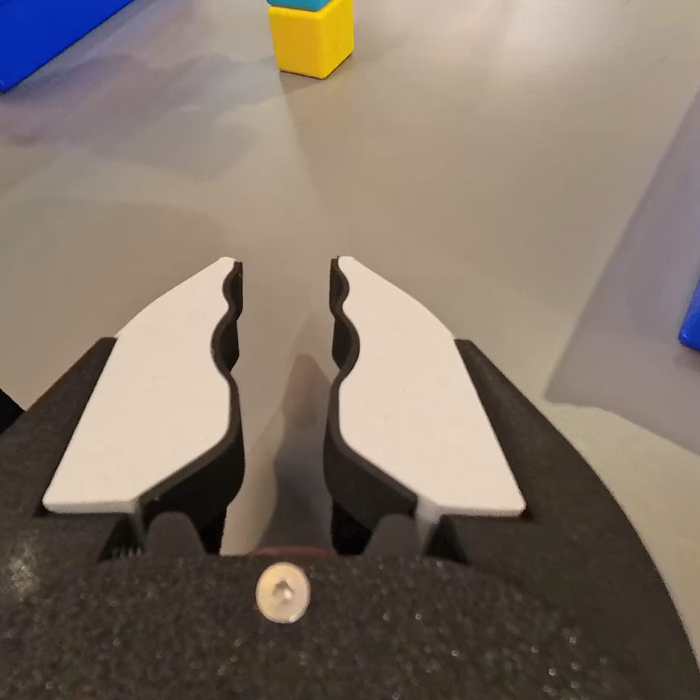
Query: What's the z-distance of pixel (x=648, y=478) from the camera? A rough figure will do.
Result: Roughly 15 cm
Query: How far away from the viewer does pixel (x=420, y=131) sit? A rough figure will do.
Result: Roughly 24 cm
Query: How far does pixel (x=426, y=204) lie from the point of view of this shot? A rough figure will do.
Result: Roughly 21 cm
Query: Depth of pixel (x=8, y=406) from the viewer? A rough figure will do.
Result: Roughly 31 cm
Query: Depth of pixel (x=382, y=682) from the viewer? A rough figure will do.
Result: Roughly 5 cm
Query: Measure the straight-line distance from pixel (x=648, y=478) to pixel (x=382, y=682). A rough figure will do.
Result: Roughly 14 cm
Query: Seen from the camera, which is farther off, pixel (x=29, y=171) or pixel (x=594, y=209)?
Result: Pixel (x=29, y=171)
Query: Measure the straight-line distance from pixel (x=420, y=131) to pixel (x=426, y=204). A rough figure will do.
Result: Roughly 6 cm
